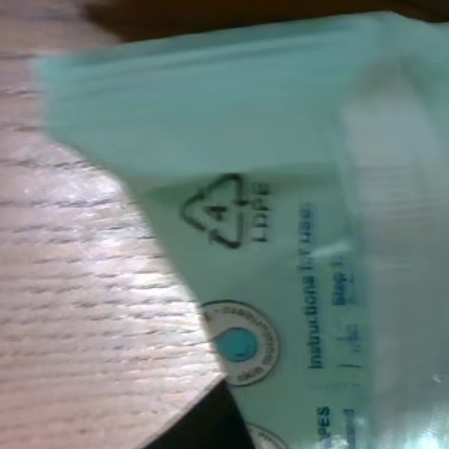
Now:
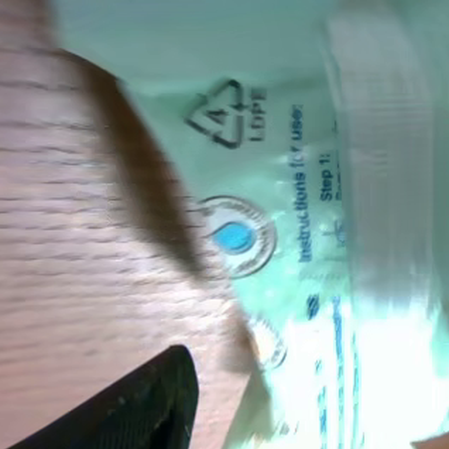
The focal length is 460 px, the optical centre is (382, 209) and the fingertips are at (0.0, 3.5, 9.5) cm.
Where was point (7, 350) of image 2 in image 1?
out of view
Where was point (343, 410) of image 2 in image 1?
out of view
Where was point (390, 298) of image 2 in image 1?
[412, 410]
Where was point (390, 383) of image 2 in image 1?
out of view
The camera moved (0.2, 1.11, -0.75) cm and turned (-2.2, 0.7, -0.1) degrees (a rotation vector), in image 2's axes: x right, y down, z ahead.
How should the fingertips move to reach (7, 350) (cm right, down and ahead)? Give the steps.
Same point in image 1: out of view, so can't triangulate
Depth ≈ 10.5 cm
Right of the camera ≈ -8.7 cm
Down from the camera ≈ 3.3 cm
Offset = (right, down, depth) - fingertips = (-8.7, 3.3, 10.5) - (0.0, 3.5, 9.5) = (-8.7, -0.2, 1.0) cm
Would the fingertips close on that exact spot? no
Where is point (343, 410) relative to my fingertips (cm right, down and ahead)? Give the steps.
Same point in image 1: out of view, so can't triangulate
Depth ≈ 8.7 cm
Right of the camera = (x - centre x) · depth / focal length = (343 - 382) · 8.7 / 460 = -0.7 cm
Down from the camera = (y - centre y) · depth / focal length = (410 - 209) · 8.7 / 460 = 3.8 cm
Offset = (right, down, depth) - fingertips = (-0.7, 3.8, 8.7) - (0.0, 3.5, 9.5) = (-0.7, 0.3, -0.8) cm
Would the fingertips close on that exact spot? yes
